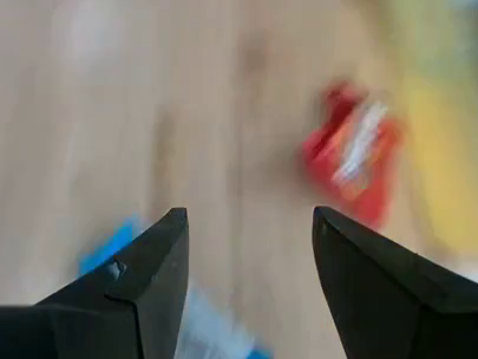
Operator: Is the red packet located at x=348, y=149 sitting left or right of the fingertips? Answer in a sentence.
Robot: To grasp the red packet located at x=348, y=149, the jaws have to slide right.
Operator: how far in front of the tool tip is the red packet located at x=348, y=149, along the approach
Answer in a sentence.
Robot: The gripper's remaining advance to be level with the red packet located at x=348, y=149 is 11.6 centimetres.
